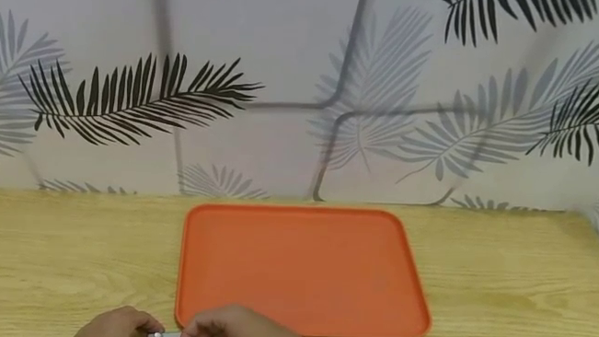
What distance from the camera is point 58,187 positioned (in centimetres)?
66.1

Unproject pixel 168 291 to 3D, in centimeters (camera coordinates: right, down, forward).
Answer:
(-16.1, 16.7, 55.6)

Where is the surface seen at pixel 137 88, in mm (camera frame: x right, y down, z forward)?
(-180, -98, 527)

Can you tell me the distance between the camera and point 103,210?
0.656m

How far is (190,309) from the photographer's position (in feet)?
1.749

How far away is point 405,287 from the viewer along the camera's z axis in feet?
1.932

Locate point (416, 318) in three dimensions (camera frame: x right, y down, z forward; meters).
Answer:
(0.140, 0.198, 0.567)

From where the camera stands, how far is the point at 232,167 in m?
0.648

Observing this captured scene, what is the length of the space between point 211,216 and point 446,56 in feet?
1.132

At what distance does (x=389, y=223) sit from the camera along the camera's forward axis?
660mm

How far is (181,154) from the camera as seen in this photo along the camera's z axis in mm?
629

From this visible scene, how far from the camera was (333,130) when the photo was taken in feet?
1.973

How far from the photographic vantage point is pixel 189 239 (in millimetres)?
609
